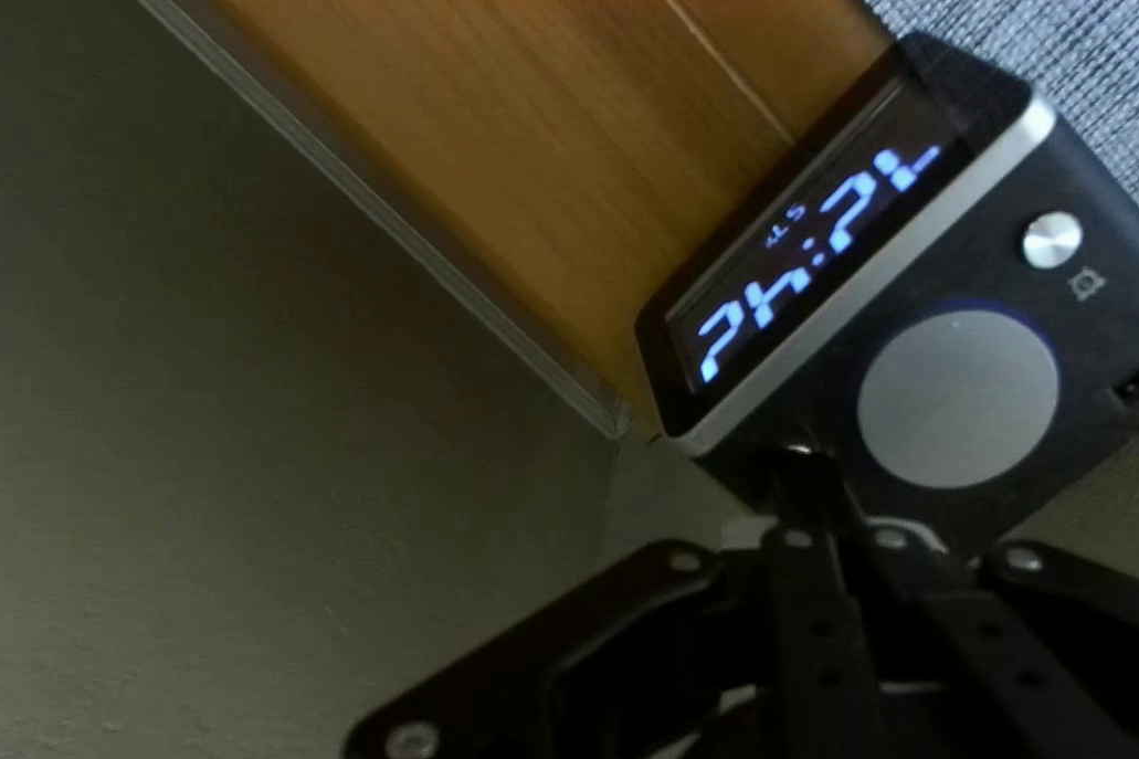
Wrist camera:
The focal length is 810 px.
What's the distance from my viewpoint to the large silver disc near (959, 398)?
Approximately 16.2 centimeters.

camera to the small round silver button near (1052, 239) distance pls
Around 15.0 centimeters.

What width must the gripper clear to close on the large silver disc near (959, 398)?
4.0 centimeters, roughly.

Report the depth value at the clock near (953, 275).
Looks like 15.5 centimeters.

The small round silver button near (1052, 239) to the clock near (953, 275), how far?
That's roughly 1.8 centimeters.

